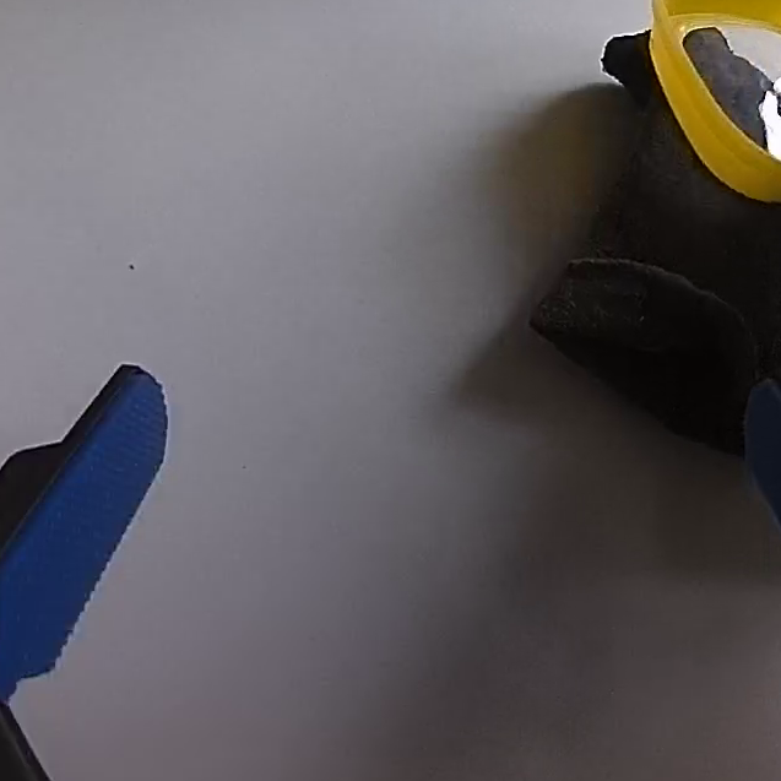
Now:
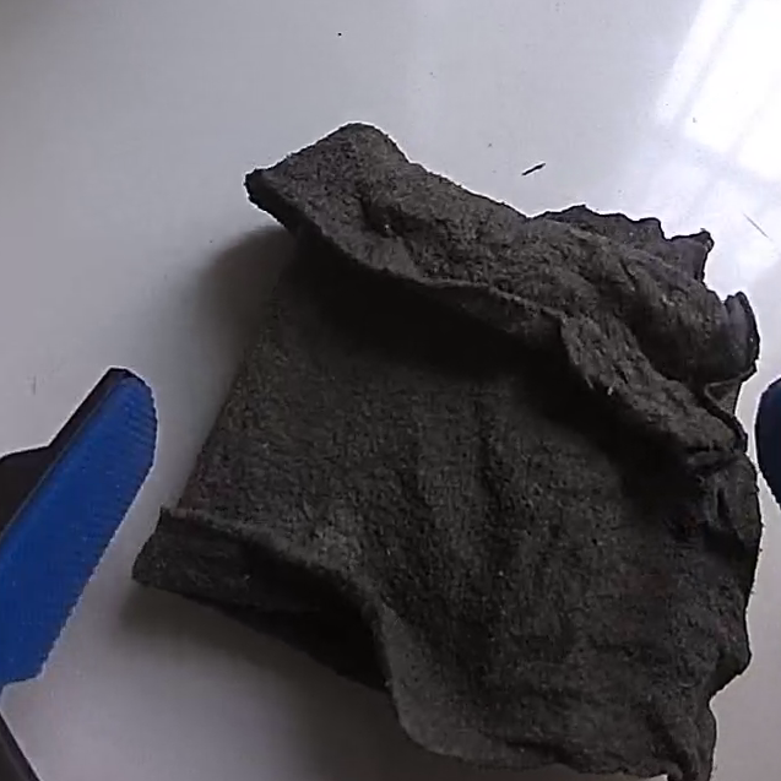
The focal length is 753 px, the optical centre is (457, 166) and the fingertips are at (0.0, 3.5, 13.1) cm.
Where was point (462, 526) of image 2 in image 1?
out of view
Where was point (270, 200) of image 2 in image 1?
[627, 64]
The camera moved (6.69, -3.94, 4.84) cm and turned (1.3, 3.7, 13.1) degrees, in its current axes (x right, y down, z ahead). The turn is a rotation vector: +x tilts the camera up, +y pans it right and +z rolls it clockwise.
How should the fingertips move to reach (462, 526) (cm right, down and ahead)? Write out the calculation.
Same point in image 1: out of view, so can't triangulate
Depth ~ 10.7 cm
Right of the camera ~ 0.1 cm
Down from the camera ~ 5.6 cm
Offset = (right, down, depth) - fingertips = (0.1, 5.6, 10.7) - (0.0, 3.5, 13.1) = (0.1, 2.1, -2.4) cm
Between the fingers? maybe
